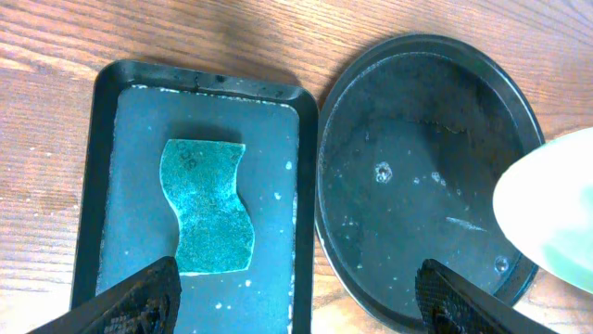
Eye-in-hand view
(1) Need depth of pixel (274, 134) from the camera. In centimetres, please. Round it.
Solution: 31cm
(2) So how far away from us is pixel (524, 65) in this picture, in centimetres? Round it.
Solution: 45cm
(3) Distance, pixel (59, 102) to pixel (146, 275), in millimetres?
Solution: 257mm
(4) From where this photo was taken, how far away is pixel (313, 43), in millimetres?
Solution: 338mm
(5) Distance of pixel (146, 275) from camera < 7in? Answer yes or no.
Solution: Yes
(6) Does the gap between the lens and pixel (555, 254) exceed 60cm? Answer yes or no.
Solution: No
